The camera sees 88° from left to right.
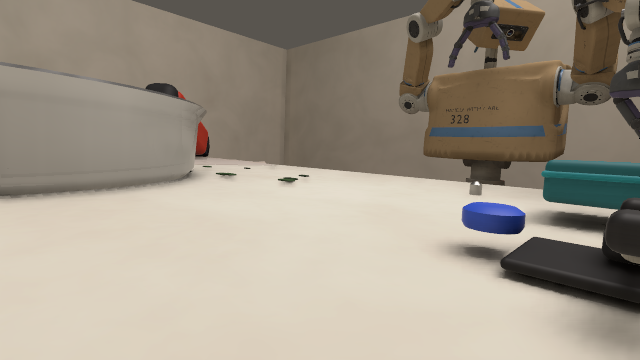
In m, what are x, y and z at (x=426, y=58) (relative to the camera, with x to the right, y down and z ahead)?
(0.376, -0.429, 1.163)

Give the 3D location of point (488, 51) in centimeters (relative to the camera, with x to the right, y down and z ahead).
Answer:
(56.8, -43.3, 111.0)

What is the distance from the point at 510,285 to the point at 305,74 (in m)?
3.370

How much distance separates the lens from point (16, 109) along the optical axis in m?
0.414

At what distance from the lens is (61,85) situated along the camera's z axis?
43.7cm

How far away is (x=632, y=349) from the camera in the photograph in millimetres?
134

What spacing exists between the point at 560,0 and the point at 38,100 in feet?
8.053

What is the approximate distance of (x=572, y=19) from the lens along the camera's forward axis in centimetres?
185.4

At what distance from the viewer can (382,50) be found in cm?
271.8

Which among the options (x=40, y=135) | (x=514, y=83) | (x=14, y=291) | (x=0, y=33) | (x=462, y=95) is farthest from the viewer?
(x=0, y=33)

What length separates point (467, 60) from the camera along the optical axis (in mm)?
2255

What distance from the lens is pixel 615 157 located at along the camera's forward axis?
68.96 inches

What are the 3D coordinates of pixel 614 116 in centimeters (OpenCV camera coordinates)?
(156.2, -33.7, 174.8)

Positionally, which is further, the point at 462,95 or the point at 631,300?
the point at 462,95

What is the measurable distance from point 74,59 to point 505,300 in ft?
9.395

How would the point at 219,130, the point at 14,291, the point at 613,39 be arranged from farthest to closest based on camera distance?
the point at 219,130, the point at 613,39, the point at 14,291

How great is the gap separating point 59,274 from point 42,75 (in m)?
0.357

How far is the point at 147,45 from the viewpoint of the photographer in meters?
2.561

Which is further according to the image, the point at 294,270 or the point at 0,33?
the point at 0,33

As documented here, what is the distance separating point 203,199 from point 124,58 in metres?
2.552

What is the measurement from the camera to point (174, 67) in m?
2.722

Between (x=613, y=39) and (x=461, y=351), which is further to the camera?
(x=613, y=39)

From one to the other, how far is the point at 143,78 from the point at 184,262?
9.205ft
